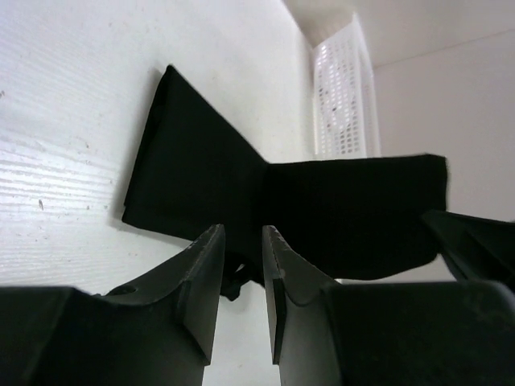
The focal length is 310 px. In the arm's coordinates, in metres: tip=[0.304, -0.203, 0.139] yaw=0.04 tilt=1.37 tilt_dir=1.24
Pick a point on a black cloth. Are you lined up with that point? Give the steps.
Black cloth: pixel (348, 215)
Where the gripper would land if lowered straight down: (81, 246)
Offset right in the image ≈ 0.179 m
Offset up in the image ≈ 0.040 m
Image right, in the arm's axes = (cos(yaw), sin(yaw)) = (cos(0.04), sin(0.04)) = (0.999, 0.040)
Image up, in the arm's axes = (-sin(yaw), cos(yaw)) = (-0.040, 0.999)
Move = offset right · image right + offset up · image up = 0.179 · (0.999, 0.040) + 0.040 · (-0.040, 0.999) = (0.177, 0.047) m
Goal = tip + move = (0.304, -0.203) + (0.177, 0.047) = (0.481, -0.156) m
Length of the move = √(0.177² + 0.047²) = 0.183 m
Lined up (within 0.02 m)? 0.183 ≥ 0.02, so no
